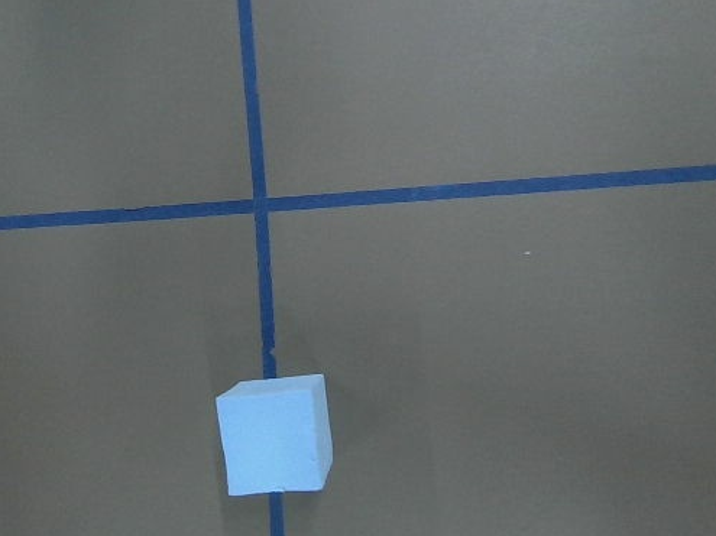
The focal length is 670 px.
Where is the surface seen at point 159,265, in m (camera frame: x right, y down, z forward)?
(-0.142, -0.002, 0.473)

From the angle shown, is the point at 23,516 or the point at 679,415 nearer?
the point at 679,415

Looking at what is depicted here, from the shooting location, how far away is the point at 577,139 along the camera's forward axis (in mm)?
454

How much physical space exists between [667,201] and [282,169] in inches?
10.11

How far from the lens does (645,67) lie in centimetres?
45.1

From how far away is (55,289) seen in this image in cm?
47.8

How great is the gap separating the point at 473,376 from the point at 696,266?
0.16 m

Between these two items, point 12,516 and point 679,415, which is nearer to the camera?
point 679,415

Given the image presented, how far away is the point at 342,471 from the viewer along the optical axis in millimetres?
464

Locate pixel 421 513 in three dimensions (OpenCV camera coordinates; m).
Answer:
(0.043, 0.166, 0.459)

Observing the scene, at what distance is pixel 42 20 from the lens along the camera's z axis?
0.48m

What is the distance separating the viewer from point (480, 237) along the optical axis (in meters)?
0.46

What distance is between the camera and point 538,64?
1.493ft

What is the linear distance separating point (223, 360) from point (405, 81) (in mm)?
232

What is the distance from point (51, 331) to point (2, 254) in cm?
6.8

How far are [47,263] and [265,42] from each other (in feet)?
0.74

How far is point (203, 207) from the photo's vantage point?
0.47 meters

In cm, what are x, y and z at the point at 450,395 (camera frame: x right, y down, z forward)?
(6.2, 8.6, 45.9)

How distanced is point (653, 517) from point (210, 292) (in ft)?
1.08

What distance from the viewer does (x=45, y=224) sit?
18.77 inches
